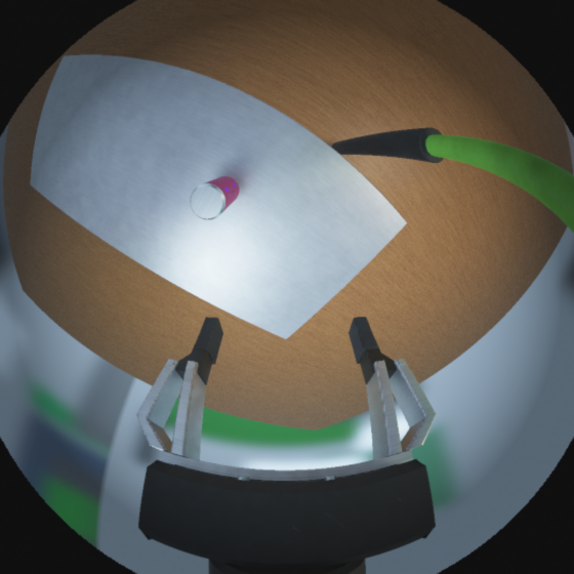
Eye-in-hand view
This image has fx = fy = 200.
The distance from the spot at (164, 136) to the can @ (213, 197) is 24.5 cm.
The range from the camera to the can @ (213, 197) is 29.4 cm.
As far as I can tell, the spot at (164, 136) is 30.3 cm from the camera.
In this image, the depth of the spot at (78, 238) is roughly 129.7 cm.
